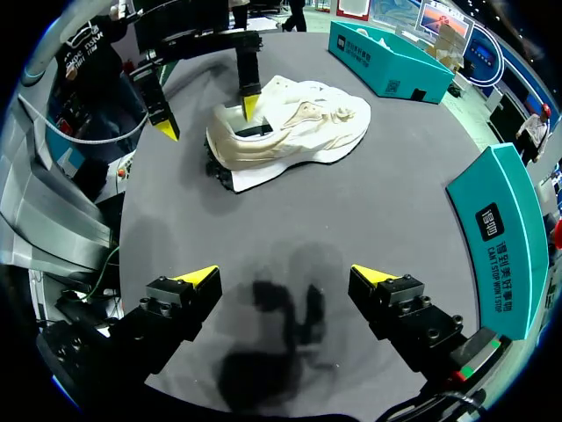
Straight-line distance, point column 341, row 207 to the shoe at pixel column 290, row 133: 12.6 centimetres.
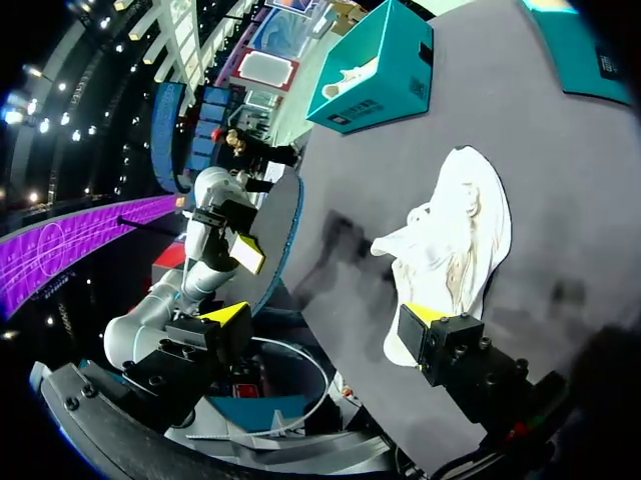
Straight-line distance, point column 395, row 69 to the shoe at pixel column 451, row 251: 33.4 centimetres.
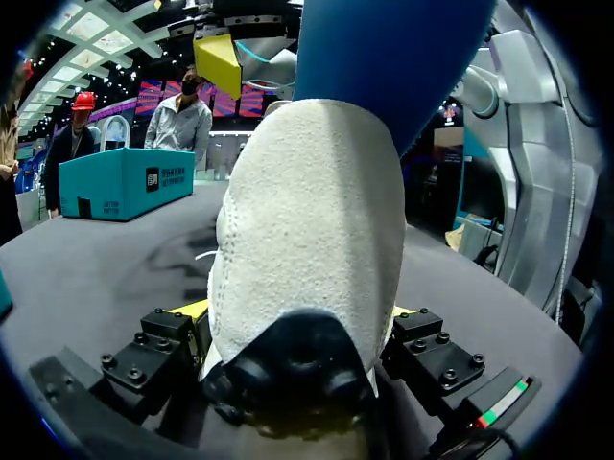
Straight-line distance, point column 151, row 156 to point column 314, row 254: 46.5 centimetres.
